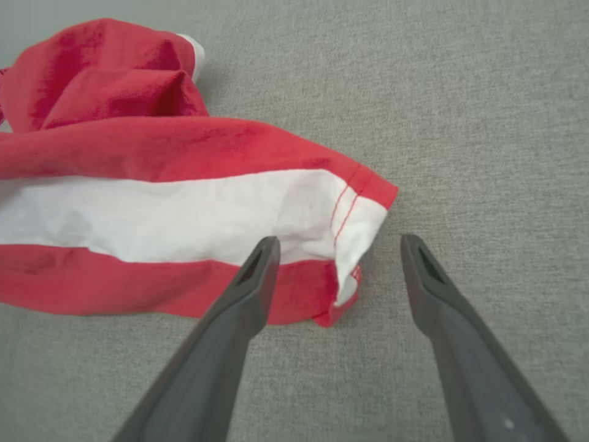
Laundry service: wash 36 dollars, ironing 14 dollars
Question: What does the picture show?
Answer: A red and white striped cloth lies partly bunched up on a grey surface, with a gripper's two dark fingers near its end.

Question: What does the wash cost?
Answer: 36 dollars

Question: What distance is the garment at (150, 209) from the camera at, in mm? Digits only.
Answer: 141

Question: Taking depth into account, what's the distance between the point at (267, 383) and the garment at (150, 209), in mm? Digits only.
Answer: 94

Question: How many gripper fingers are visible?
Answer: There are two gripper fingers visible.

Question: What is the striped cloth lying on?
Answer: A plain grey surface

Question: If you measured from the camera, would the point at (228, 150) or the point at (326, 89) be closer?
Answer: point at (228, 150)

